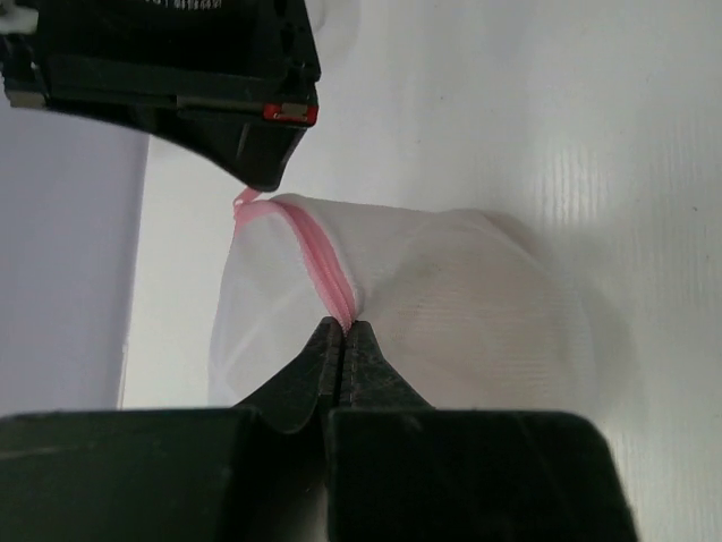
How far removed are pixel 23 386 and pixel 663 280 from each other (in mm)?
643

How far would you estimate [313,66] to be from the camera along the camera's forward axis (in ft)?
0.53

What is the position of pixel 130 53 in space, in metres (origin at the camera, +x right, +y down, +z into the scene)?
(-0.069, -0.065, 0.133)

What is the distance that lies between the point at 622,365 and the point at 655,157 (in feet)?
0.43

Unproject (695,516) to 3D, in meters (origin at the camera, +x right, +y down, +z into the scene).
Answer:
(0.182, 0.133, 0.236)

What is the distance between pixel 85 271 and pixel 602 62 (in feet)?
2.02

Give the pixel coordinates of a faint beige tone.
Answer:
[481,328]

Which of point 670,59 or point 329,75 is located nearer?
point 670,59

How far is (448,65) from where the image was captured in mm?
373

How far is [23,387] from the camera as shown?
514mm

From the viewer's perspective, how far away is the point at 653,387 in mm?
255

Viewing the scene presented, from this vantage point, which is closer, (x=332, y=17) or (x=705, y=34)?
(x=705, y=34)

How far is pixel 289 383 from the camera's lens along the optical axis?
0.09 m

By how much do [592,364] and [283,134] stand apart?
22.9 cm

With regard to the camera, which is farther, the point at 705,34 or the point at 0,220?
the point at 0,220

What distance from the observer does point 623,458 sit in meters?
0.26

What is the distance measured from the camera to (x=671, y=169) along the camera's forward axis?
0.881 ft

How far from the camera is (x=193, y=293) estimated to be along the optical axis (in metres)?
0.53
